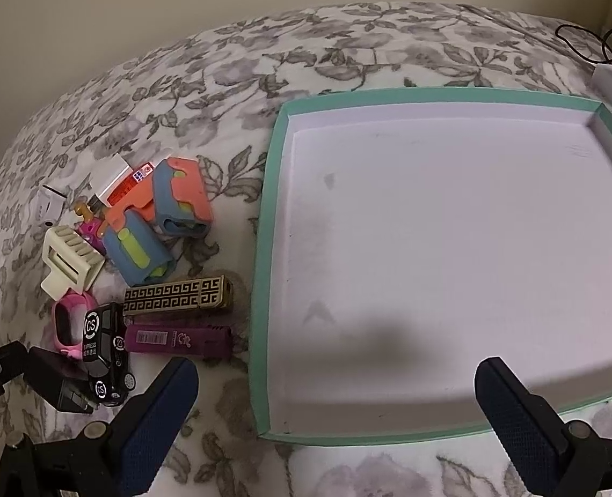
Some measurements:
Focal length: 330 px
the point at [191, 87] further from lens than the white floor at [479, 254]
yes
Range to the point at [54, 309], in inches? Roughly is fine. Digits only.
8
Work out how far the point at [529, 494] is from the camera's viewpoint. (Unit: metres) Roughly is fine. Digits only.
0.10
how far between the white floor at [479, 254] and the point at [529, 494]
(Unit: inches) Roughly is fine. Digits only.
6
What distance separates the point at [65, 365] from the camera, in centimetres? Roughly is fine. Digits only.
17
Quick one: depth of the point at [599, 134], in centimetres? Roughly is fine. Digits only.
19
